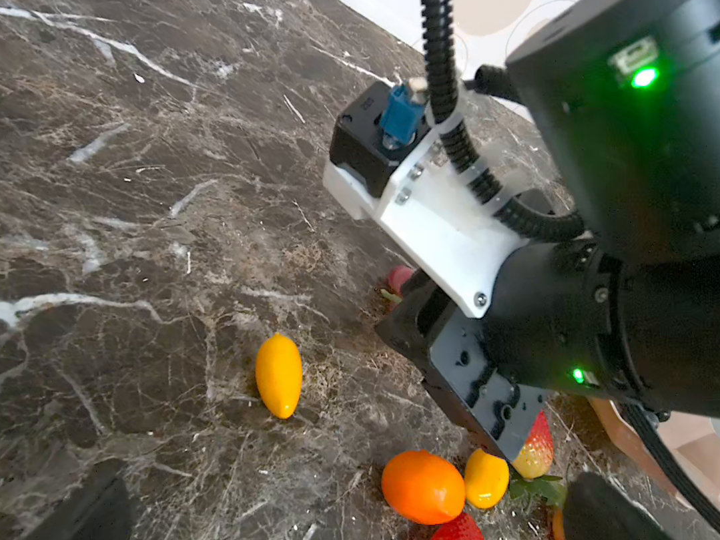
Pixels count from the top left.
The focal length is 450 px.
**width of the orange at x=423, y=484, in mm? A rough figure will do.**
44

